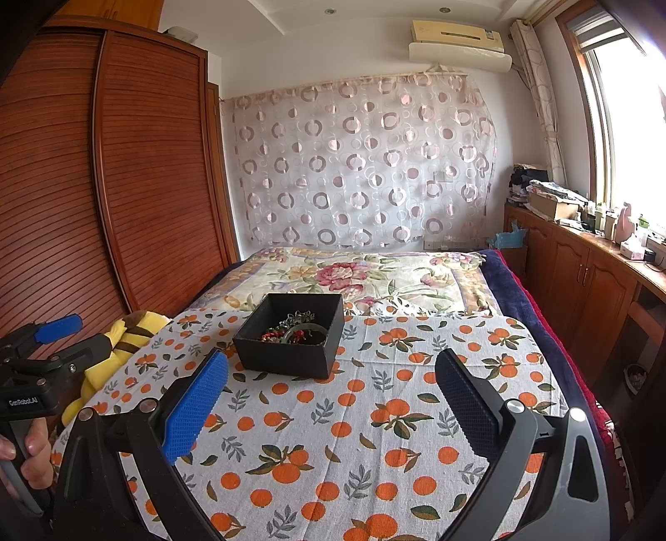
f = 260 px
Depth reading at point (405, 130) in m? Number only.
1.74
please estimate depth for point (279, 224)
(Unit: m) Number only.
2.30
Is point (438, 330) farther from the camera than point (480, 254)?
no
